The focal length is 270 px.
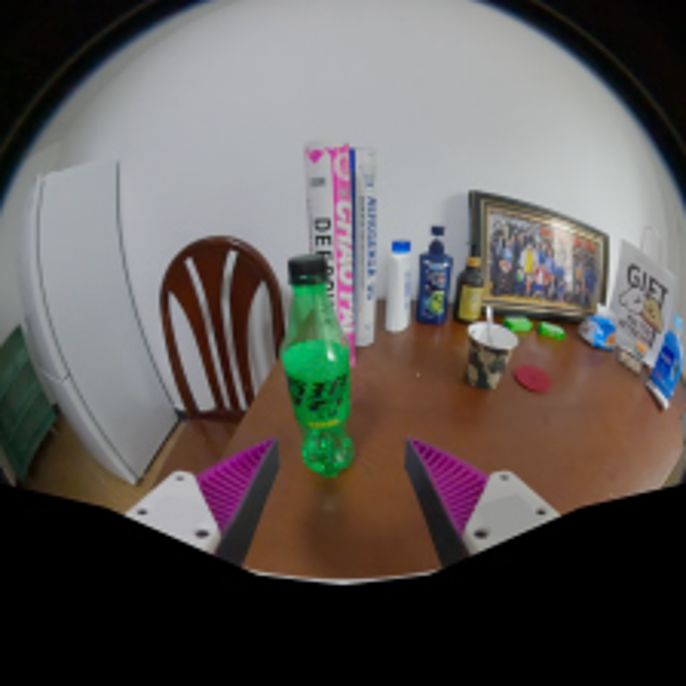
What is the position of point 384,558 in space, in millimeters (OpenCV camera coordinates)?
(41, 217, 198)

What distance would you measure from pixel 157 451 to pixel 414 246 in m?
1.553

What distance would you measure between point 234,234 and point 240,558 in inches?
34.60

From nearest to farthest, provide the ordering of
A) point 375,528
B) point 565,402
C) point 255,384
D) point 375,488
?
point 375,528
point 375,488
point 565,402
point 255,384

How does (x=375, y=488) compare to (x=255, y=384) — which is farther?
(x=255, y=384)

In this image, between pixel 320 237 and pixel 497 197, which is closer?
pixel 320 237

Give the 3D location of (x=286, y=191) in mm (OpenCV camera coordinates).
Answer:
(-168, -443, 687)

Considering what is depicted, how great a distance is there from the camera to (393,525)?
234 mm

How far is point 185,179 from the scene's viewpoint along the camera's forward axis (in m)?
0.668

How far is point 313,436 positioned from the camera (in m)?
0.261

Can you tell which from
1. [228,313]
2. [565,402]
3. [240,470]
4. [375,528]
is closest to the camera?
[240,470]

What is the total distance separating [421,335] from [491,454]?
1.145 feet

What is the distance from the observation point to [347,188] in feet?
1.149

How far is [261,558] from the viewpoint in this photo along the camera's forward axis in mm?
194

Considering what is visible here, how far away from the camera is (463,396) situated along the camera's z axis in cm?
41.1

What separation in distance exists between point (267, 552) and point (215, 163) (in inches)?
37.99

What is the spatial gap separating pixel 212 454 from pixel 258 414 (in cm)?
47.6

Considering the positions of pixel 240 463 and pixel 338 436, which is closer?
pixel 240 463

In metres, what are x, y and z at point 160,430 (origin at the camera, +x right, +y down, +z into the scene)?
(-1.006, 0.486, 1.159)

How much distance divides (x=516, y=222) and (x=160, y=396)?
1.725 meters

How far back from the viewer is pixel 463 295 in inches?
24.06

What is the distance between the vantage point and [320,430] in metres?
0.250

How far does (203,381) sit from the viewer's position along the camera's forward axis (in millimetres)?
1108
